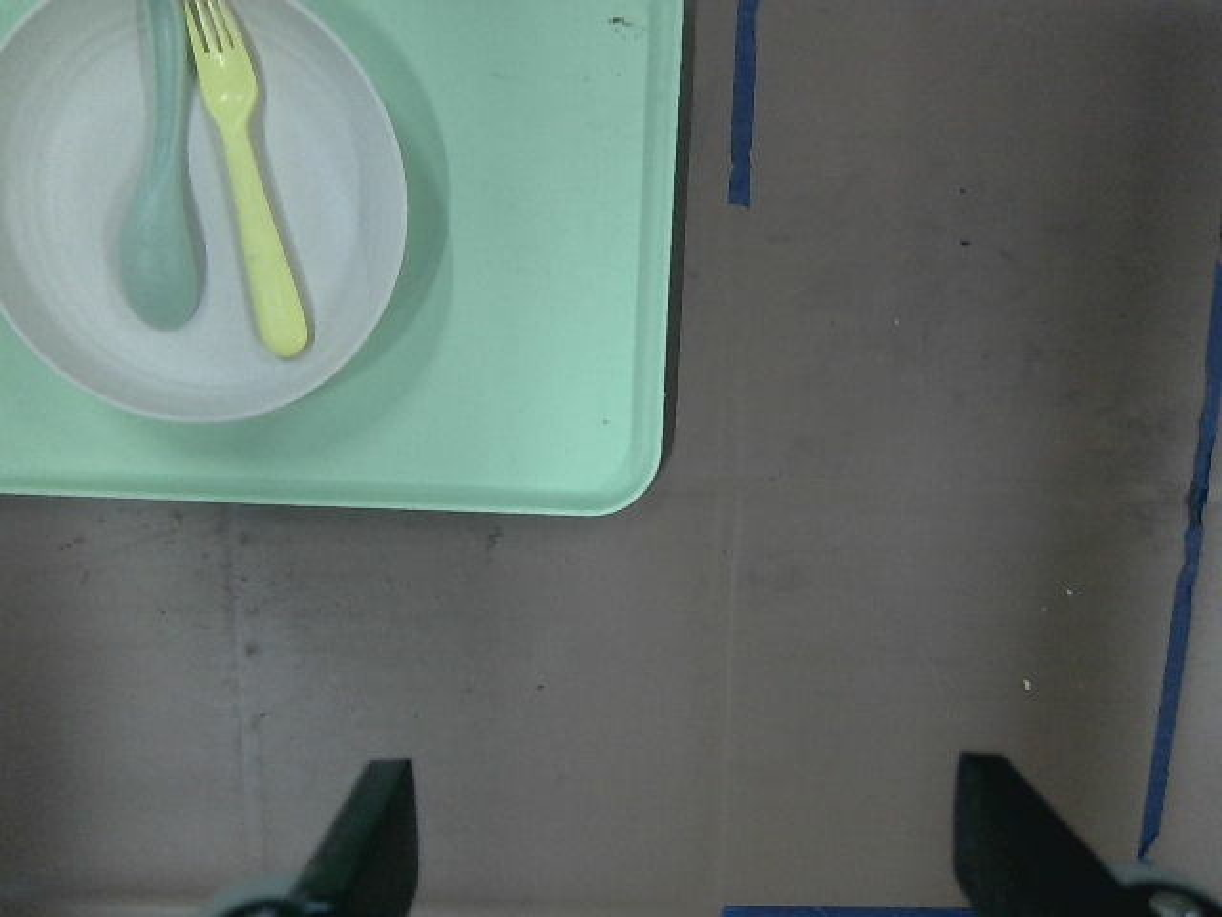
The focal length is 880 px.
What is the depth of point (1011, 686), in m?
0.464
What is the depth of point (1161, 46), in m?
0.410
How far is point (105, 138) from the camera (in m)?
0.407
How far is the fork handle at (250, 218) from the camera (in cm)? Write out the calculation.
Physical size ~ 10.4 cm
Edge pixels: (225, 132), (291, 355)
Apparent size = sqrt((291 - 225)**2 + (355 - 132)**2) = 233 px
Depth = focal length * physical size / apparent size = 880 * 10.4 / 233 = 39.3 cm
